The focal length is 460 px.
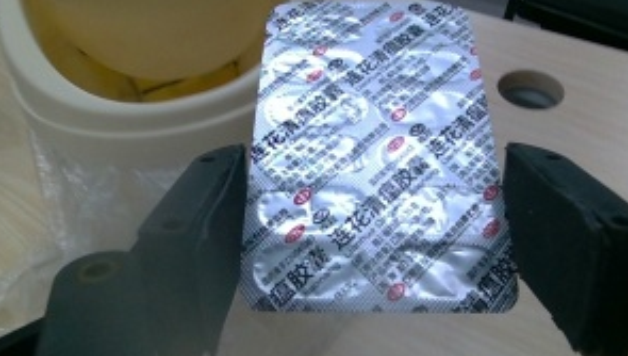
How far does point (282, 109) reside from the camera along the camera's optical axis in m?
0.11

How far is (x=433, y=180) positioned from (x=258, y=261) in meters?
0.04

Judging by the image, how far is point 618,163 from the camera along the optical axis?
295mm

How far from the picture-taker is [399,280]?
9.0 centimetres

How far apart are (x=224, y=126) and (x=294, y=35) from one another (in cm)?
4.8

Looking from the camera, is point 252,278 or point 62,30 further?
point 62,30

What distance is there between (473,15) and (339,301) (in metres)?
0.40

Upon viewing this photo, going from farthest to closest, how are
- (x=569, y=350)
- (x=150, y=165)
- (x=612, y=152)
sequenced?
1. (x=612, y=152)
2. (x=569, y=350)
3. (x=150, y=165)

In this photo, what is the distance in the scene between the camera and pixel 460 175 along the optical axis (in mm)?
97

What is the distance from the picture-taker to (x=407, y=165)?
99 mm

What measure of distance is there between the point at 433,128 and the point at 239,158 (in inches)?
1.73

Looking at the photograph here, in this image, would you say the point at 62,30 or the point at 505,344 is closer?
the point at 62,30

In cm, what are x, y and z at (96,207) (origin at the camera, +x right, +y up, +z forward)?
(-7.9, -1.1, 17.3)

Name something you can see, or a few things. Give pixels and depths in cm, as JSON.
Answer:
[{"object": "bin", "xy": [141, 22], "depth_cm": 17.9}, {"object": "blister pack", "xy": [375, 158], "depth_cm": 10.0}]

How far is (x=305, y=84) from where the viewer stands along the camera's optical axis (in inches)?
4.55

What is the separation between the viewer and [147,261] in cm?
7.0

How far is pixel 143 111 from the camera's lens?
0.16 m

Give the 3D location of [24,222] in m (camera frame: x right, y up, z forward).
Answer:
(-0.197, -0.030, 0.325)
